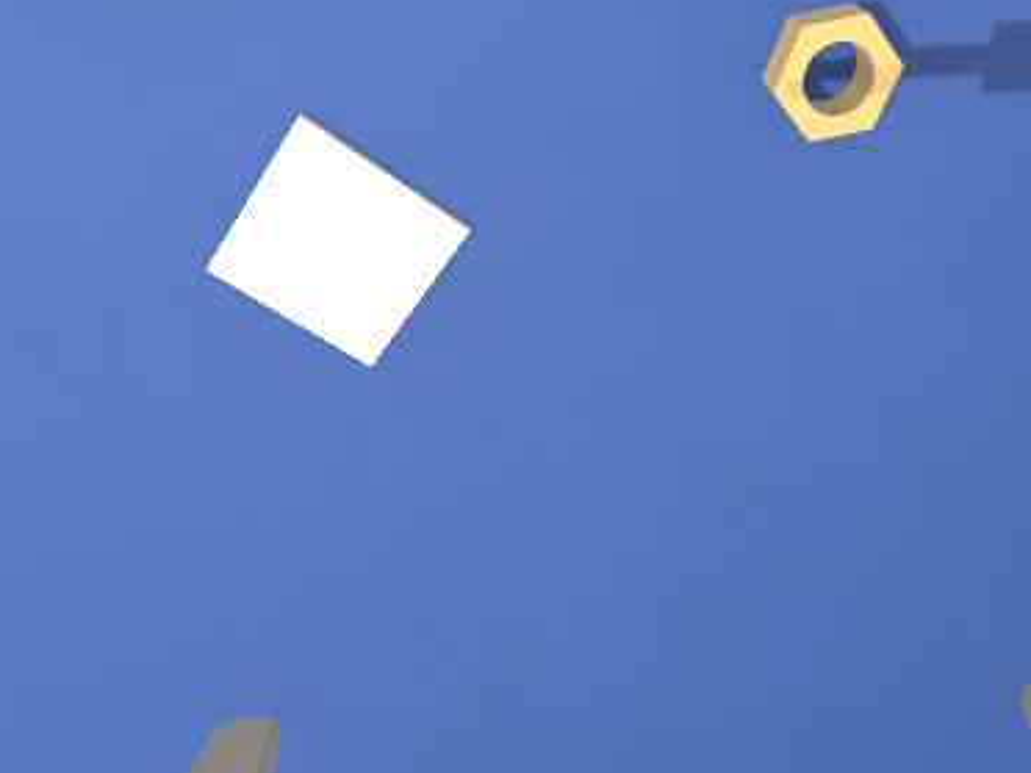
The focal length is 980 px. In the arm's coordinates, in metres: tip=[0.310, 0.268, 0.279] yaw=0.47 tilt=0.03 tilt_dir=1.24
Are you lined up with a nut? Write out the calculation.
Nut: at (860, 87)
Spot straight below the gripper: (562, 110)
Gap right in the picture ≈ 0.105 m
Gap up in the picture ≈ 0.008 m
Picture right, in the arm's axes = (cos(yaw), sin(yaw)) = (cos(0.47), sin(0.47)) = (0.892, 0.453)
Picture up, in the arm's axes = (-sin(yaw), cos(yaw)) = (-0.453, 0.892)
Move = gap right · picture right + gap up · picture up = 0.105 · (0.892, 0.453) + 0.008 · (-0.453, 0.892) = (0.090, 0.055) m
New position = tip + move = (0.310, 0.268) + (0.090, 0.055) = (0.400, 0.323) m
Length of the move = √(0.090² + 0.055²) = 0.105 m
Lined up (within 0.02 m)? 0.105 ≥ 0.02, so no
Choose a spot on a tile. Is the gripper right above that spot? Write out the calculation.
Tile: at (336, 242)
Spot straight below the gripper: (562, 110)
Gap right in the picture ≈ -0.086 m
Gap up in the picture ≈ -0.045 m
Picture right, in the arm's axes = (cos(yaw), sin(yaw)) = (cos(0.47), sin(0.47)) = (0.892, 0.453)
Picture up, in the arm's axes = (-sin(yaw), cos(yaw)) = (-0.453, 0.892)
Move = gap right · picture right + gap up · picture up = -0.086 · (0.892, 0.453) + (-0.045) · (-0.453, 0.892) = (-0.056, -0.079) m
New position = tip + move = (0.310, 0.268) + (-0.056, -0.079) = (0.254, 0.189) m
Length of the move = √((-0.056)² + (-0.079)²) = 0.097 m
Lined up (within 0.02 m)? 0.097 ≥ 0.02, so no
